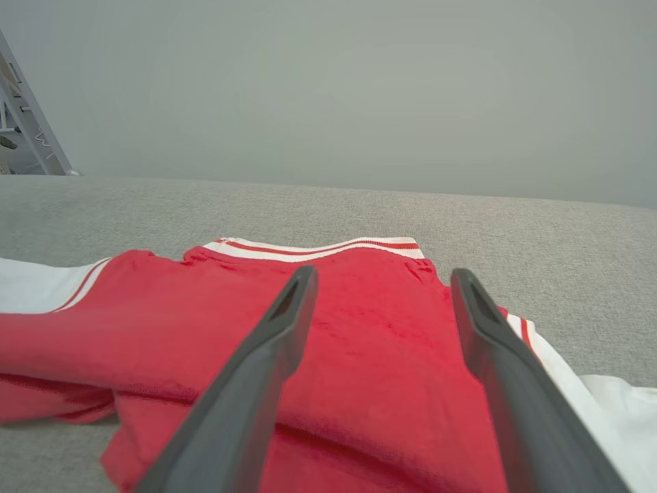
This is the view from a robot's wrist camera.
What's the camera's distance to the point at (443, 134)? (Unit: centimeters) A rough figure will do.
51 cm
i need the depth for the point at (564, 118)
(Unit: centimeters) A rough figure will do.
44 cm
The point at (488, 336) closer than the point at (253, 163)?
yes
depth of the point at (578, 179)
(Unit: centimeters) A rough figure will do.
49 cm
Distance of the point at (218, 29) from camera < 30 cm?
no
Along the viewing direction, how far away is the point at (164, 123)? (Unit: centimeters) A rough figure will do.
64 cm
